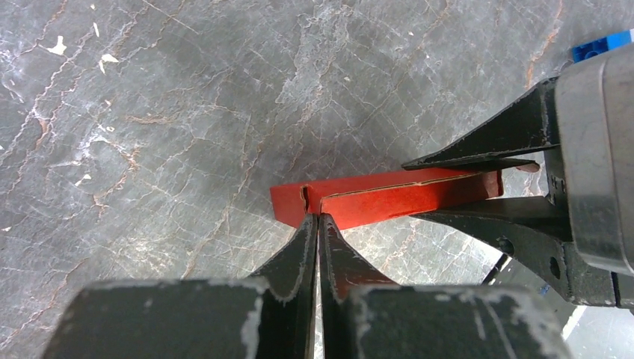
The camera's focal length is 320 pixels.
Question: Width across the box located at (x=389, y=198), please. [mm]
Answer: 25 mm

